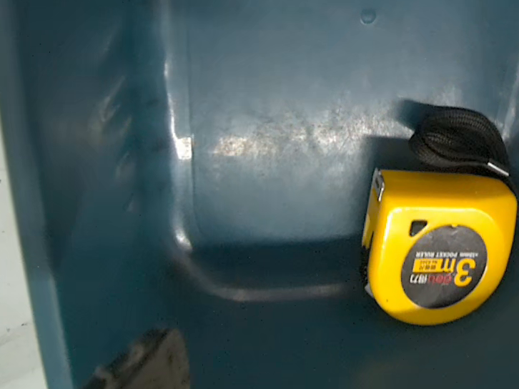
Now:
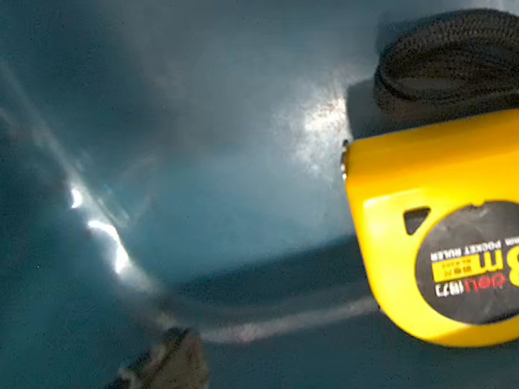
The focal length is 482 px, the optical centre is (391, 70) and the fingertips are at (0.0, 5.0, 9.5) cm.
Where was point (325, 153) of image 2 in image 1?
[352, 173]
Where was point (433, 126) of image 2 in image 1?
[434, 173]
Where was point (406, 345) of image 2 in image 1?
[366, 318]
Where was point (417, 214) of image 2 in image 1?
[419, 224]
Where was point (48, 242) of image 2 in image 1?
[142, 183]
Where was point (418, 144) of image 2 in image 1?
[427, 181]
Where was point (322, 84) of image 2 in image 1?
[369, 128]
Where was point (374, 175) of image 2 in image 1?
[402, 193]
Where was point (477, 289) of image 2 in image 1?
[434, 282]
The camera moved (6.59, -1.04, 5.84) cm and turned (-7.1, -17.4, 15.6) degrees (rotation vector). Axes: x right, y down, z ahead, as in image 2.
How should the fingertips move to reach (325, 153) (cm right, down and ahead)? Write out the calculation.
Same point in image 1: (352, 173)
Lens distortion: small
Corrected for the turn = (352, 173) rotated by (7.1, 17.4, -15.6) degrees = (520, 101)
Parallax in x = 520 - 325 = 195 px
Pixels from centre = 520 - 391 = 129 px
Depth = (focal length * move right - pixels from centre * move ahead) / parallax = (482 * 6.59 - 129 * 5.84) / 195 = (3176.38 - 753.36) / 195 = 2423.02 / 195 = 12.4 cm
Right of the camera ≈ -1.7 cm
Down from the camera ≈ 2.0 cm
Offset = (right, down, depth) - fingertips = (-1.7, 2.0, 12.4) - (0.0, 5.0, 9.5) = (-1.7, -3.0, 2.9) cm
Would closing now pinch that exact spot? no
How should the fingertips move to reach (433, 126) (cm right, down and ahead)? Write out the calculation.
Same point in image 1: (434, 173)
Lens distortion: small
Corrected for the turn = (434, 173) rotated by (7.1, 17.4, -15.6) degrees = (607, 81)
Parallax in x = 607 - 433 = 174 px
Pixels from centre = 607 - 391 = 216 px
Depth = (focal length * move right - pixels from centre * move ahead) / parallax = (482 * 6.59 - 216 * 5.84) / 174 = (3176.38 - 1261.44) / 174 = 1914.94 / 174 = 11.0 cm
Right of the camera = (x - centre x) * depth / focal length = (433 - 391) * 11.0 / 482 = 1.0 cm
Down from the camera = (y - centre y) * depth / focal length = (126 - 70) * 11.0 / 482 = 1.3 cm
Offset = (right, down, depth) - fingertips = (1.0, 1.3, 11.0) - (0.0, 5.0, 9.5) = (1.0, -3.7, 1.5) cm
Would closing now pinch that exact spot? no
